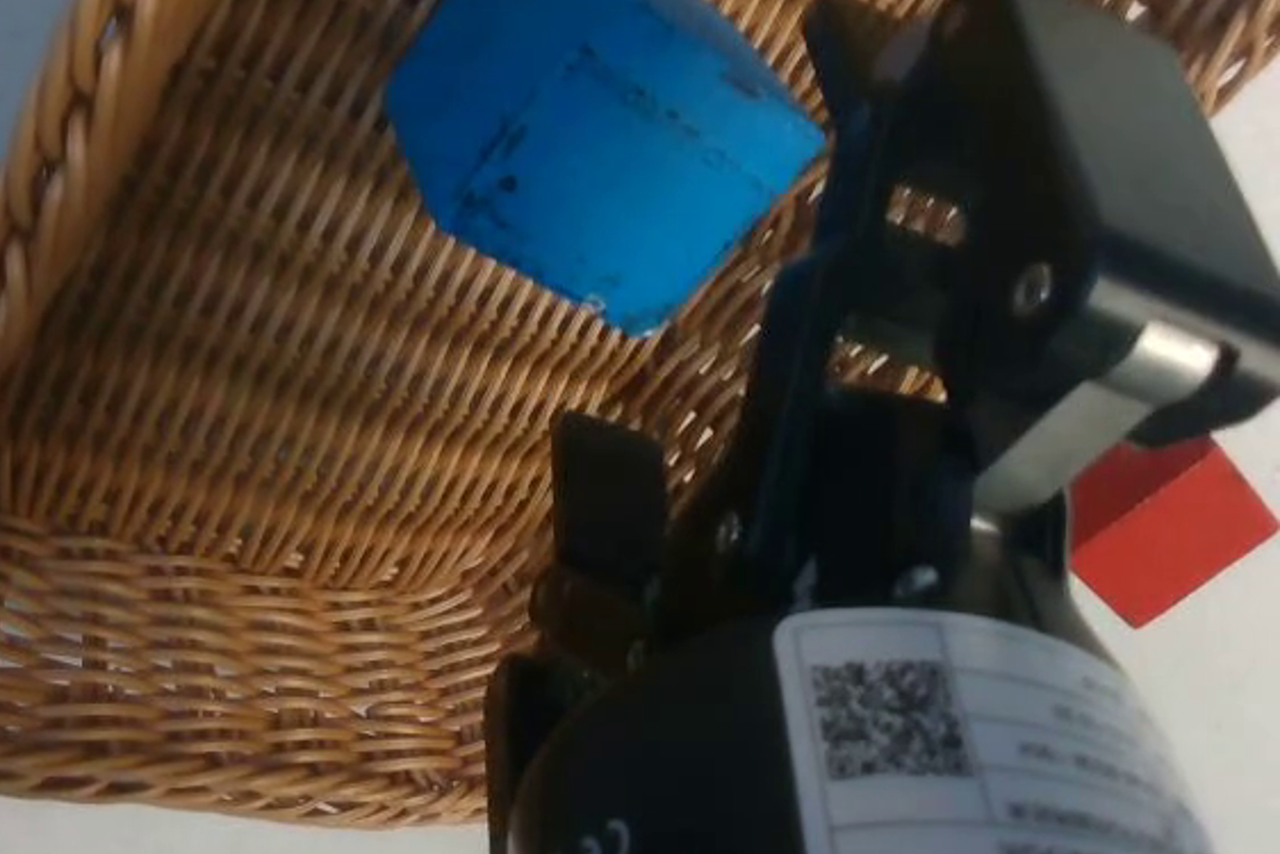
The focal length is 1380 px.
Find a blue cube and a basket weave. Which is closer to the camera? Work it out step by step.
Blue cube: pixel (597, 142), depth ≈ 22.8 cm
Basket weave: pixel (167, 461), depth ≈ 31.0 cm
Compare the depths: 22.8 < 31.0
Closer to the camera: blue cube
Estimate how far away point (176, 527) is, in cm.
32.3
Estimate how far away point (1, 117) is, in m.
0.26
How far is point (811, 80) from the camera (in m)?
0.29
